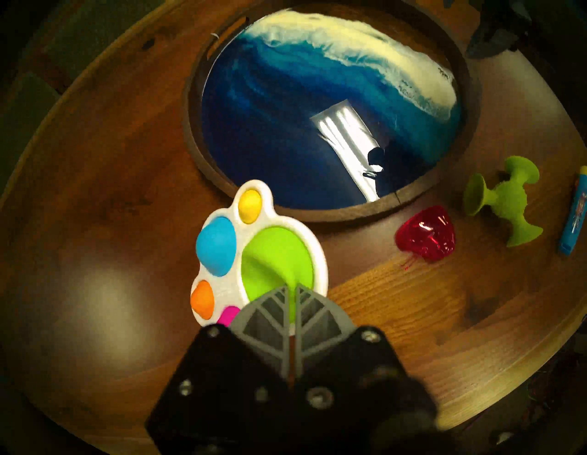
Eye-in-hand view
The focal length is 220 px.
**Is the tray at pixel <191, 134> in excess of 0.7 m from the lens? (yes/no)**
No.

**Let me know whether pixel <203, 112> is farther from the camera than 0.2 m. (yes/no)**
Yes.

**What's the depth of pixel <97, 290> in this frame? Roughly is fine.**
~0.37 m.

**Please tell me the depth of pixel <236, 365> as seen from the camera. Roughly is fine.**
~0.06 m.

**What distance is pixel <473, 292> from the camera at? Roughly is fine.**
~0.25 m.

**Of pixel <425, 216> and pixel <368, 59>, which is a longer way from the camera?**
Pixel <368, 59>.

